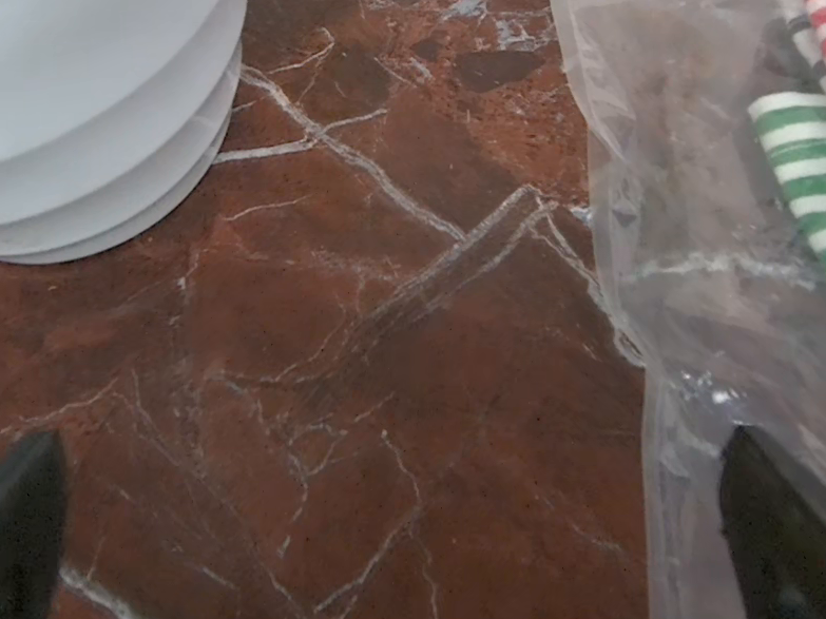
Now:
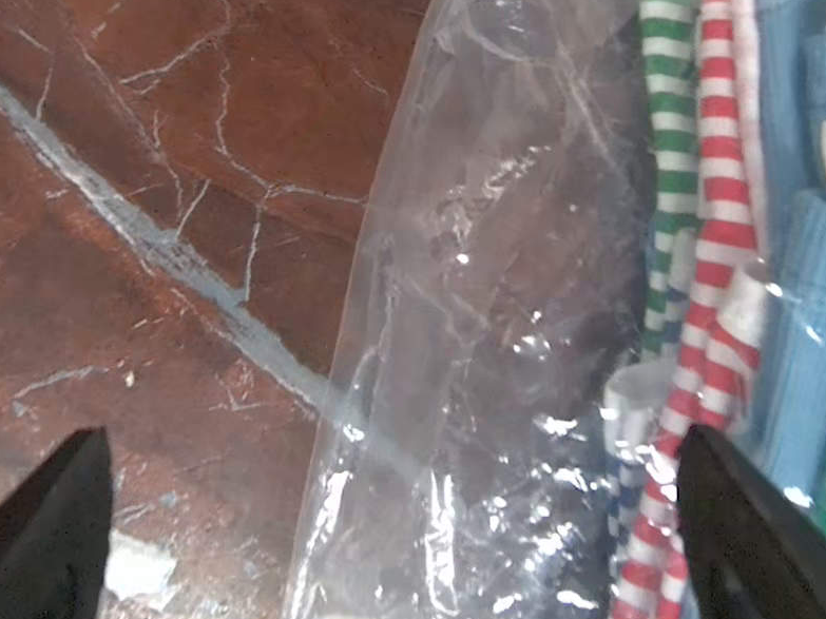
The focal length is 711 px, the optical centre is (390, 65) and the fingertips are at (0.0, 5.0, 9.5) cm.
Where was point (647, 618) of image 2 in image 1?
out of view
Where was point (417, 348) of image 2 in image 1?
out of view
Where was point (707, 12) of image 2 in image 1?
out of view
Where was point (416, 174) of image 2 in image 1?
out of view
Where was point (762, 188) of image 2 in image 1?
out of view
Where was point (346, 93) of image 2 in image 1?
[573, 560]
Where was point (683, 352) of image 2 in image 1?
out of view
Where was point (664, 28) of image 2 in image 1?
out of view
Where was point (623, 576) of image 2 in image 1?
out of view
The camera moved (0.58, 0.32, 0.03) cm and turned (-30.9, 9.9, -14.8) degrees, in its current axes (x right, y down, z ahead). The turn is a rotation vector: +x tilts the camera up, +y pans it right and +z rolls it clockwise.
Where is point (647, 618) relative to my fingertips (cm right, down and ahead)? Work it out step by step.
Same point in image 1: out of view, so can't triangulate
Depth by eye ≈ 15.1 cm
Right of the camera ≈ 5.5 cm
Down from the camera ≈ 11.0 cm
From the fingertips = (right, down, depth) - fingertips = (5.5, 11.0, 15.1) - (0.0, 5.0, 9.5) = (5.5, 6.0, 5.6) cm
Between the fingers? no
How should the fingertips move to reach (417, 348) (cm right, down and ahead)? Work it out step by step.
Same point in image 1: out of view, so can't triangulate
Depth by eye ≈ 17.8 cm
Right of the camera ≈ 0.7 cm
Down from the camera ≈ 6.6 cm
From the fingertips = (right, down, depth) - fingertips = (0.7, 6.6, 17.8) - (0.0, 5.0, 9.5) = (0.7, 1.6, 8.3) cm
Between the fingers? no
